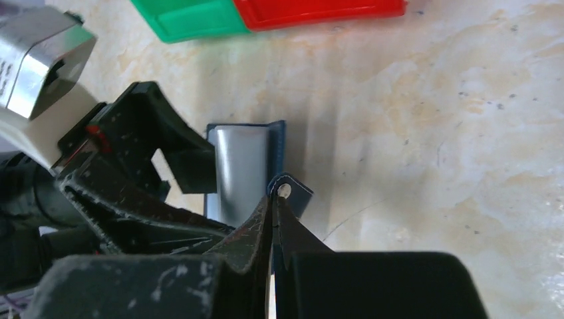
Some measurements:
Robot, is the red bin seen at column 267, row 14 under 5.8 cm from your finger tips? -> no
